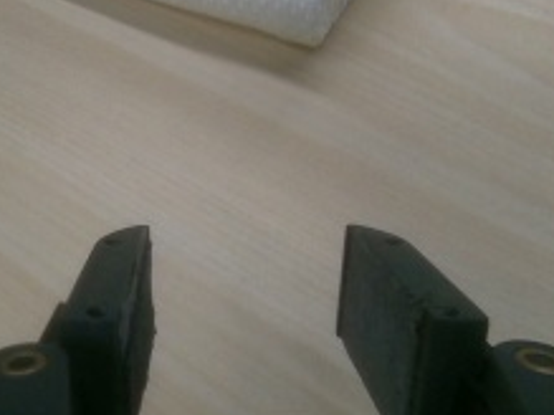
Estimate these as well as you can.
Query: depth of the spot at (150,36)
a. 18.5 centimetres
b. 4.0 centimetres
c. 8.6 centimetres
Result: a. 18.5 centimetres
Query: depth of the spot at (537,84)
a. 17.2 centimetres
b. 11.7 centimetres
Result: a. 17.2 centimetres
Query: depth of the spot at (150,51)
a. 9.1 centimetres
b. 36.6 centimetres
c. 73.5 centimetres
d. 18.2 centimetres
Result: d. 18.2 centimetres
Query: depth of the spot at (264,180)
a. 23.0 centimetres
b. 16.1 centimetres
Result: b. 16.1 centimetres
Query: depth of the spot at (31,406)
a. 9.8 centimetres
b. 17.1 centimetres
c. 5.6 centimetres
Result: c. 5.6 centimetres
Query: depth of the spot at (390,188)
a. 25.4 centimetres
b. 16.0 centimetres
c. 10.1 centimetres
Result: b. 16.0 centimetres
